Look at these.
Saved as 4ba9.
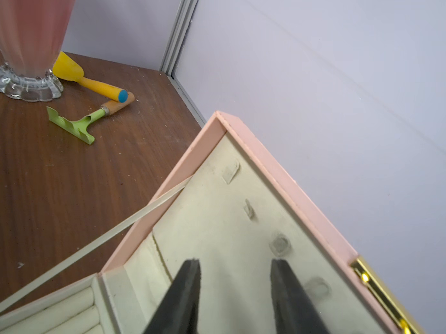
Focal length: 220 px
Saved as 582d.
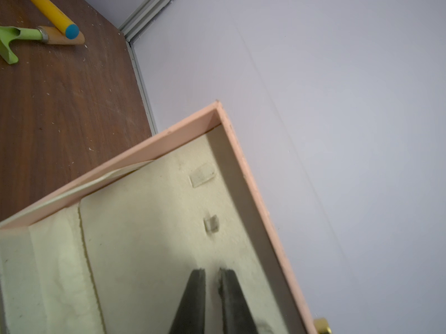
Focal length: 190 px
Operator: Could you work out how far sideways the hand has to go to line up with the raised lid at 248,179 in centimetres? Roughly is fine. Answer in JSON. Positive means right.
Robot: {"right_cm": 2}
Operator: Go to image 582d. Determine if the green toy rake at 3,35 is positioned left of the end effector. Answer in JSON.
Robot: {"answer": true}
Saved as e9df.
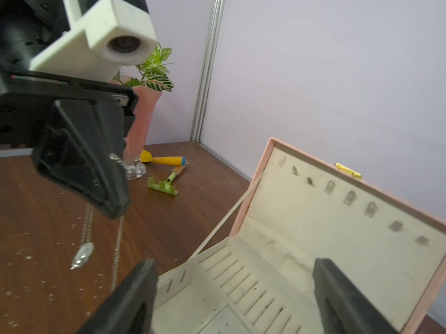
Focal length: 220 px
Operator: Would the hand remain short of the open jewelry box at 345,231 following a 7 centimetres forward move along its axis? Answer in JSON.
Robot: {"answer": true}
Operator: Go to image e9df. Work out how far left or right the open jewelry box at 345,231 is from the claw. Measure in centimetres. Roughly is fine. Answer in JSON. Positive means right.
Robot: {"right_cm": 15}
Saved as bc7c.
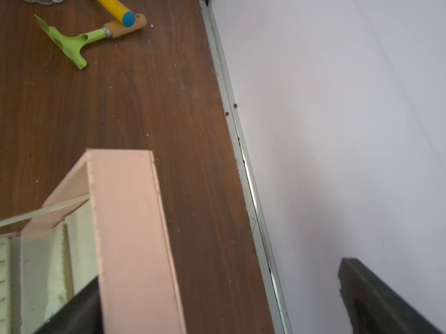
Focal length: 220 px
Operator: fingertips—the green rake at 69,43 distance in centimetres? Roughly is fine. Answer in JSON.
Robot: {"answer_cm": 39}
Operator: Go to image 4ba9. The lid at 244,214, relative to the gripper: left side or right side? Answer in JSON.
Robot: {"answer": "right"}
